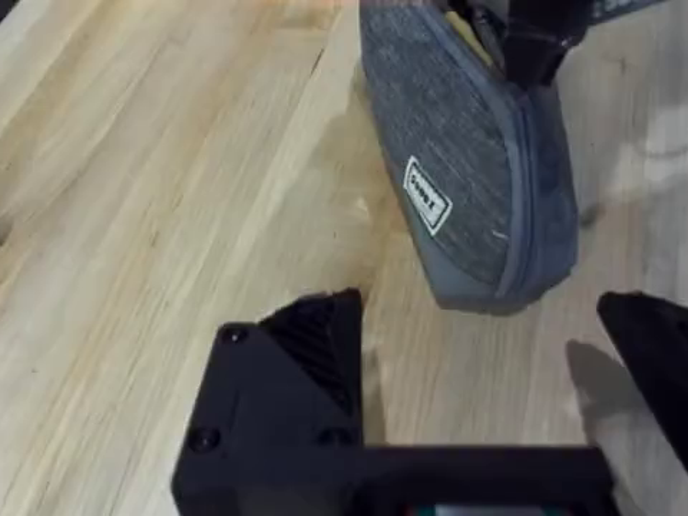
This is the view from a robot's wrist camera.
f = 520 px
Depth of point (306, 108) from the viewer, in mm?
370
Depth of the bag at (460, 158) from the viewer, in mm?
227
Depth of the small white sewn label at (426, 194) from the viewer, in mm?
243
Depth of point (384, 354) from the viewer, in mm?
274
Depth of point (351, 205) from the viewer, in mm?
323
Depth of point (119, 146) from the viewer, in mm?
384
